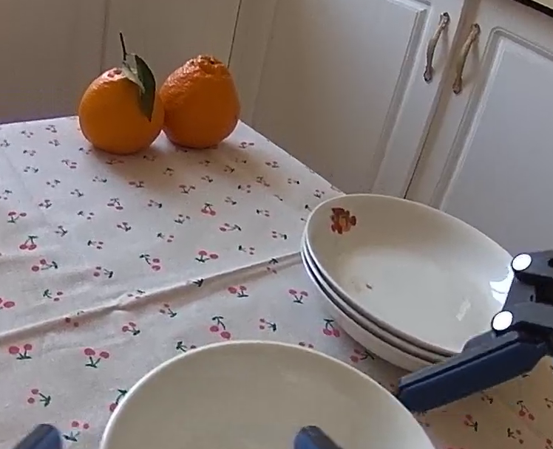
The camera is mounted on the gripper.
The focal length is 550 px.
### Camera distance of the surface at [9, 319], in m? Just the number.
0.292

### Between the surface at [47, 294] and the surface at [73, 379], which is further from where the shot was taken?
surface at [47, 294]

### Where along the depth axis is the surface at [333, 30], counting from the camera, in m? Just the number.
1.187

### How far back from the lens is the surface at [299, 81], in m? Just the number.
1.305

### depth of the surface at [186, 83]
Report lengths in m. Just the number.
0.509

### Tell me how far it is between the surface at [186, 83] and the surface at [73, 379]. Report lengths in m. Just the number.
0.325

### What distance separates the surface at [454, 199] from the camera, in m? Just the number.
1.058

